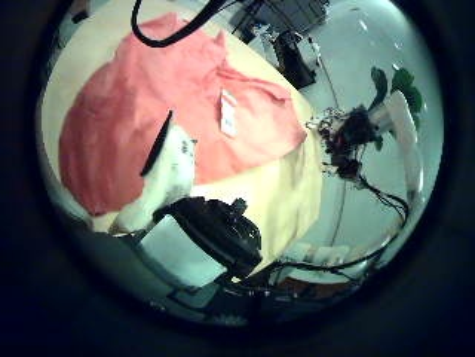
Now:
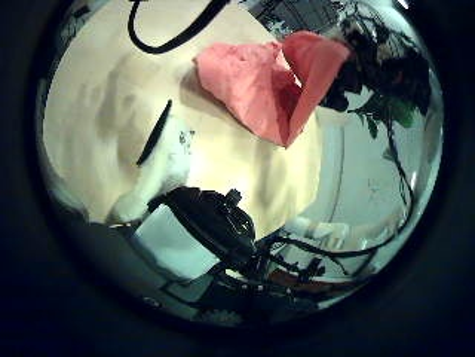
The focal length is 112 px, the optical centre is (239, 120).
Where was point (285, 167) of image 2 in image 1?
[274, 212]
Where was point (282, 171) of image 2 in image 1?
[270, 218]
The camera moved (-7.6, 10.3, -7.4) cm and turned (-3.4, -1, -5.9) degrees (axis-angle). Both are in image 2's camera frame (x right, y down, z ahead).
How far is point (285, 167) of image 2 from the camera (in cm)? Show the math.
Same point in image 1: (274, 212)
Lens distortion: too large to triangulate
Depth ≈ 34.4 cm
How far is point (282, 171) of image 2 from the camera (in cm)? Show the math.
Same point in image 1: (270, 218)
Lens distortion: too large to triangulate
Depth ≈ 33.0 cm
